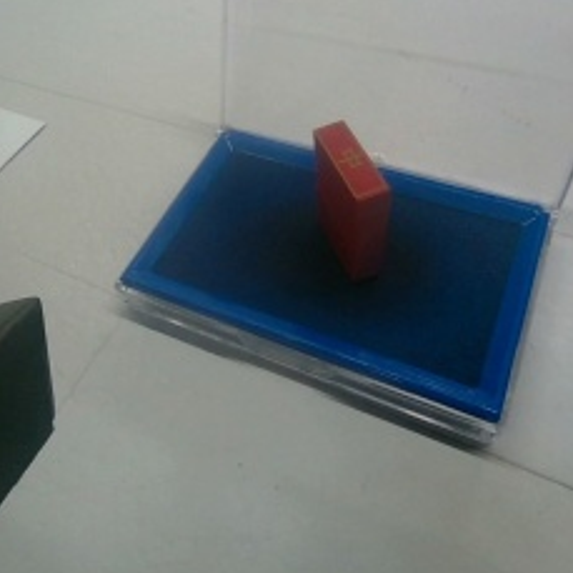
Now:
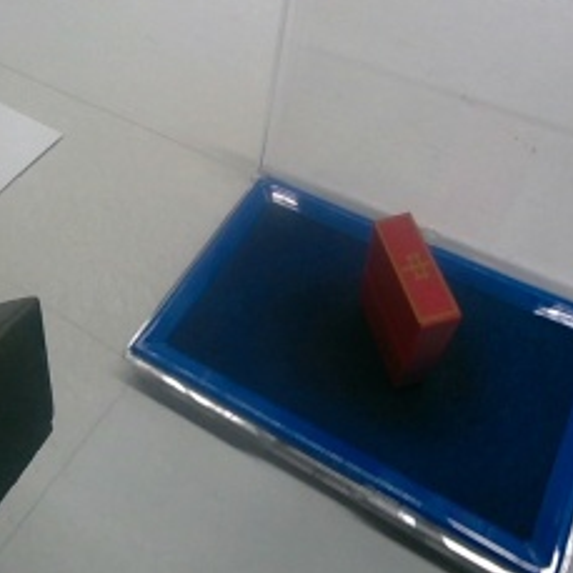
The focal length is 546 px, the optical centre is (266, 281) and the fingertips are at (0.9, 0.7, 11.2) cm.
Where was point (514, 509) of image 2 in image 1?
[463, 365]
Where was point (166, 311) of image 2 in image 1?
[150, 246]
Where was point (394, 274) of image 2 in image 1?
[334, 169]
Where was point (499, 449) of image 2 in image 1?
[447, 320]
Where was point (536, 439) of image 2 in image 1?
[478, 308]
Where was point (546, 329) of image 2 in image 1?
[481, 222]
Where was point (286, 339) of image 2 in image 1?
[257, 256]
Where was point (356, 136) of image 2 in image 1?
[306, 92]
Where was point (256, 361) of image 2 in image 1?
[232, 277]
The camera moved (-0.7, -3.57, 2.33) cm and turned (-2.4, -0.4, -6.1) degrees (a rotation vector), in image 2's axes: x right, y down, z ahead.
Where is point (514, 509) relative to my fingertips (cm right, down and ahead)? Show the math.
In image 1: (463, 365)
Lens distortion: small
With the camera's turn undone = (463, 365) rotated by (2.4, 0.4, 6.1) degrees = (457, 362)
Parallax in y = 362 − 509 = -147 px
Pixels from centre = 362 − 281 = 81 px
Depth = (focal length × move down − pixels from centre × move ahead) / parallax = (546 × (-3.57) − 81 × 2.33) / (-147) = (-1949.22 − 188.73) / (-147) = -2137.95 / (-147) = 14.5 cm
Right of the camera = (x − centre x) × depth / focal length = (514 − 266) × 14.5 / 546 = 6.6 cm
Down from the camera = (y − centre y) × depth / focal length = (509 − 281) × 14.5 / 546 = 6.1 cm
Offset = (right, down, depth) − fingertips = (6.6, 6.1, 14.5) − (0.9, 0.7, 11.2) = (5.7, 5.4, 3.3) cm
Between the fingers? no
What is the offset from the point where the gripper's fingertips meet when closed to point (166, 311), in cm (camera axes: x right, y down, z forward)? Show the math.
In image 1: (150, 246)
Lens distortion: small
With the camera's turn undone = (150, 246) rotated by (2.4, 0.4, 6.1) degrees = (159, 211)
Parallax in y = 211 − 311 = -100 px
Pixels from centre = 211 − 281 = -70 px
Depth = (focal length × move down − pixels from centre × move ahead) / parallax = (546 × (-3.57) − (-70) × 2.33) / (-100) = (-1949.22 − (-163.1)) / (-100) = -1786.12 / (-100) = 17.9 cm
Right of the camera = (x − centre x) × depth / focal length = (166 − 266) × 17.9 / 546 = -3.3 cm
Down from the camera = (y − centre y) × depth / focal length = (311 − 281) × 17.9 / 546 = 1.0 cm
Offset = (right, down, depth) − fingertips = (-3.3, 1.0, 17.9) − (0.9, 0.7, 11.2) = (-4.2, 0.3, 6.7) cm
Between the fingers? no
